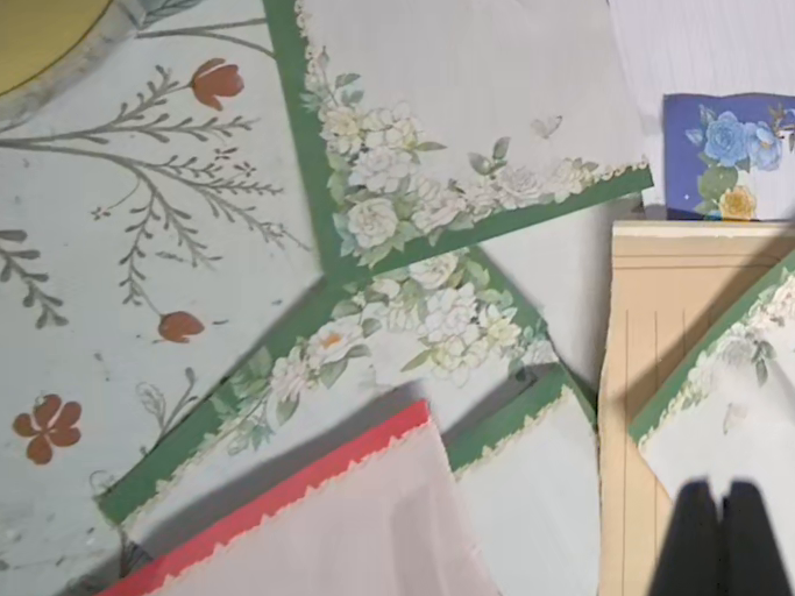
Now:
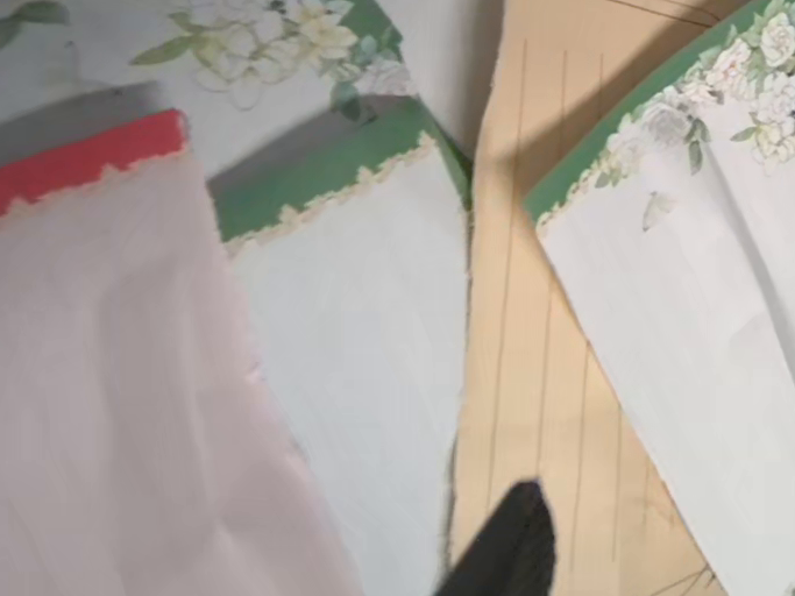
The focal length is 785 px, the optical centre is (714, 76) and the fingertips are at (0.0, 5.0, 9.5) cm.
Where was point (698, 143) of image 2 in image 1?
[764, 361]
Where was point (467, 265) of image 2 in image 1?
[597, 472]
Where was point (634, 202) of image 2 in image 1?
[715, 414]
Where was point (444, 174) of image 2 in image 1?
[579, 411]
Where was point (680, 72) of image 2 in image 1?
[744, 310]
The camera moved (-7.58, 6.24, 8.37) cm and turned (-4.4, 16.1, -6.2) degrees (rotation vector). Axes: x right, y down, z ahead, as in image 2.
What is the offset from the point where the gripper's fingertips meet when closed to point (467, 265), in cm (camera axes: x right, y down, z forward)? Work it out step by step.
Match in image 1: (597, 472)
Lens distortion: small
Without the rotation = (597, 472) rotated by (4.4, -16.1, 6.2) degrees = (321, 404)
Parallax in x = 321 - 467 = -146 px
Pixels from centre = 321 - 714 = -393 px
Depth = (focal length * move right - pixels from centre * move ahead) / parallax = (785 * (-7.58) - (-393) * 8.37) / (-146) = (-5950.3 - (-3289.41)) / (-146) = -2660.89 / (-146) = 18.2 cm
Right of the camera: about -5.7 cm
Down from the camera: about 4.1 cm
From the fingertips = (right, down, depth) - fingertips = (-5.7, 4.1, 18.2) - (0.0, 5.0, 9.5) = (-5.7, -0.9, 8.7) cm
Between the fingers? no
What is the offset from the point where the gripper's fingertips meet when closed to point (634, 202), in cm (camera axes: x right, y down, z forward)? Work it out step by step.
Match in image 1: (715, 414)
Lens distortion: small
Without the rotation = (715, 414) rotated by (4.4, -16.1, 6.2) degrees = (458, 344)
Parallax in x = 458 - 634 = -176 px
Pixels from centre = 458 - 714 = -256 px
Depth = (focal length * move right - pixels from centre * move ahead) / parallax = (785 * (-7.58) - (-256) * 8.37) / (-176) = (-5950.3 - (-2142.72)) / (-176) = -3807.58 / (-176) = 21.6 cm
Right of the camera: about -2.2 cm
Down from the camera: about 3.2 cm
From the fingertips = (right, down, depth) - fingertips = (-2.2, 3.2, 21.6) - (0.0, 5.0, 9.5) = (-2.2, -1.8, 12.1) cm
Between the fingers? no
